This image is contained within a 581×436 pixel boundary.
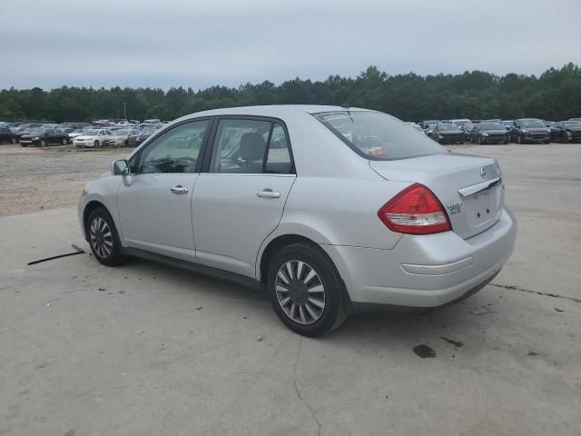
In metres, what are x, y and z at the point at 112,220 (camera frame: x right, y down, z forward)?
(-1.91, 0.02, 5.40)

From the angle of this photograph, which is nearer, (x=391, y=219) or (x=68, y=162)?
(x=391, y=219)

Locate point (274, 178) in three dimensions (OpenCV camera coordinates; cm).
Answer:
(-12, -30, 381)

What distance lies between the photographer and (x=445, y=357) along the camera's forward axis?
134 inches

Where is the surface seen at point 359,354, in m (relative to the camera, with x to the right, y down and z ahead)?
(0.47, 0.94, 3.48)

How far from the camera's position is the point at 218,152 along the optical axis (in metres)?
4.34

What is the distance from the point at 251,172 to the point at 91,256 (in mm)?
3104

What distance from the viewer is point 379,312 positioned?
11.2 ft

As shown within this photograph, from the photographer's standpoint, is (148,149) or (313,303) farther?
(148,149)

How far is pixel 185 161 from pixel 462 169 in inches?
95.7

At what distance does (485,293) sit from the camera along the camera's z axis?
15.1ft

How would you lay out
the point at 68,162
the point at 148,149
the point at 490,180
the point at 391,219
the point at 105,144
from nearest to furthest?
the point at 391,219, the point at 490,180, the point at 148,149, the point at 68,162, the point at 105,144

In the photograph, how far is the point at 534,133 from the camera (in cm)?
3334

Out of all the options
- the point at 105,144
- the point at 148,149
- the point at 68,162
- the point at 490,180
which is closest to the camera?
the point at 490,180

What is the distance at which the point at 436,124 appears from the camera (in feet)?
132

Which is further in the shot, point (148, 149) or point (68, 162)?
point (68, 162)

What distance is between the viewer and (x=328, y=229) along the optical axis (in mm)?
3422

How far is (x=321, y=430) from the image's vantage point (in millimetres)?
2656

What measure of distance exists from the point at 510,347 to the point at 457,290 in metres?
0.71

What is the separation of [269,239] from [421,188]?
3.97 feet

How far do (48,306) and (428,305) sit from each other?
3.31 meters

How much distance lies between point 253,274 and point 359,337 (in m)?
0.95

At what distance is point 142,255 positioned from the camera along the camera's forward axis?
507 centimetres
